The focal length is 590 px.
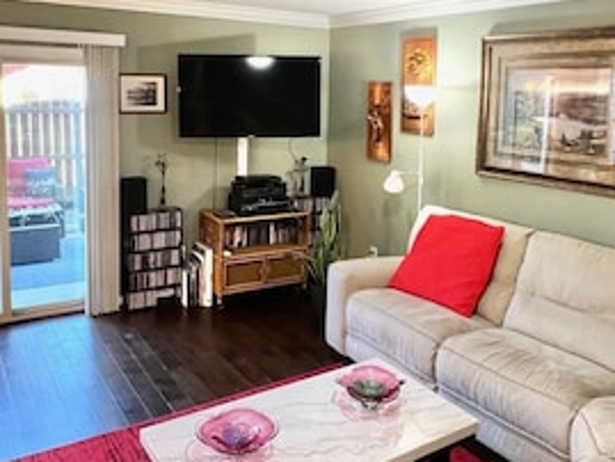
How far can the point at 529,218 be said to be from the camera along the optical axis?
151 inches

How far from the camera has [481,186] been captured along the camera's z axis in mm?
4121

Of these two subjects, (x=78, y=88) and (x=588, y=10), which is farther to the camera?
(x=78, y=88)

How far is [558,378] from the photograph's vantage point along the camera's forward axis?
8.85 ft

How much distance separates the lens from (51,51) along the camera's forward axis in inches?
159

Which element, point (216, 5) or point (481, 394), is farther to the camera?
point (216, 5)

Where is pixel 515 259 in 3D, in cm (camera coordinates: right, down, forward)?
(121, 14, 347)

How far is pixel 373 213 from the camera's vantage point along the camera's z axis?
5.09 metres

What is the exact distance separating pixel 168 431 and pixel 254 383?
1.25 meters

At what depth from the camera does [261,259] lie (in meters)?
4.87

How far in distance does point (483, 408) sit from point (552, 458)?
1.18 ft

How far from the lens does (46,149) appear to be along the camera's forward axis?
14.1ft

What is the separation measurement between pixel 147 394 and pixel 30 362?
90cm

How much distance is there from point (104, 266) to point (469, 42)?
3.18 m

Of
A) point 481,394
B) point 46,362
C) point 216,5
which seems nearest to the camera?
point 481,394

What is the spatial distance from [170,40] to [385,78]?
1.78 meters

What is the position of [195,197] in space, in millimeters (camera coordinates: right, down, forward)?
(-950, -314, 4956)

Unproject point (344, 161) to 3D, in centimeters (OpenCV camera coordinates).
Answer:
(33, -67, 533)

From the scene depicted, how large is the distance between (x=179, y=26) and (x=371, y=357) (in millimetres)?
2912

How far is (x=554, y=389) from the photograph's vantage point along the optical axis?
262 cm

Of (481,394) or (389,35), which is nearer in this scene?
(481,394)

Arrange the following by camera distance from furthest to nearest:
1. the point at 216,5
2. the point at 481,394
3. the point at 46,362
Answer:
the point at 216,5, the point at 46,362, the point at 481,394

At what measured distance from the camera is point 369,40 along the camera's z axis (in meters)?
4.84
